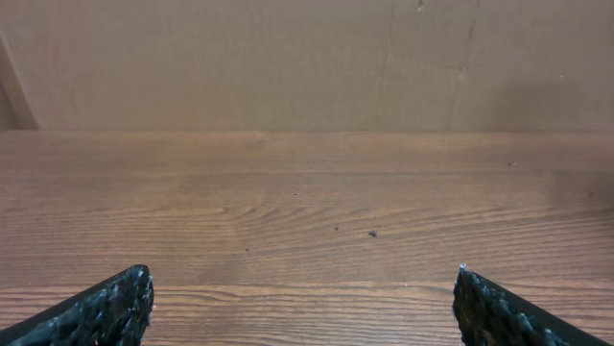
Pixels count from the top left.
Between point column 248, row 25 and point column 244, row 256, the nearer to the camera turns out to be point column 244, row 256.
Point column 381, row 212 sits 0.398 metres from the camera.
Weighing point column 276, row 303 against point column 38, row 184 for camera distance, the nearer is point column 276, row 303.
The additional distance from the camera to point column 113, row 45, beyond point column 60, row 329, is 0.487 metres.
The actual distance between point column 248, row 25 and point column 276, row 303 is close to 0.457 metres.
